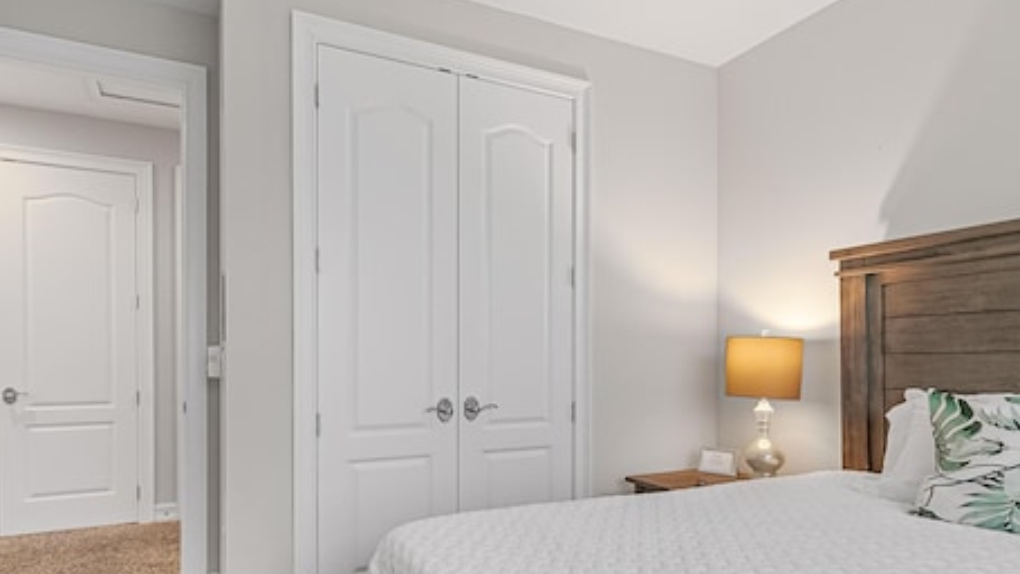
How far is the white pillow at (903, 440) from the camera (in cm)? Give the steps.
Opposite edges: (916, 389), (904, 502)
Real size: about 36.0 cm
Size in pixels = sqrt((916 - 904)^2 + (502 - 389)^2) = 114 px
Focal length: about 630 px
Depth = focal length * real size / size in pixels = 630 * 36.0 / 114 = 198.9 cm
